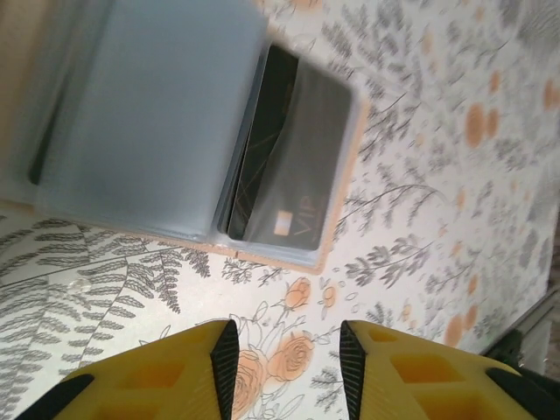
(1) Which has more distance from the camera: the point at <68, 190> or the dark VIP credit card at <293, 175>?
Solution: dark VIP credit card at <293, 175>
(2) What's the camera depth reading for the point at <478, 349> (cm)? Number only.
Solution: 39.3
(3) What's the range from the camera to the point at <284, 92> (cm)? Number only.
Solution: 15.1
(4) What is the distance between the camera and the point at <84, 202> (cm)? Number only.
Solution: 10.9
(5) What's the z-distance of the point at <118, 167> from the camera (cm)? Number only.
Solution: 11.5
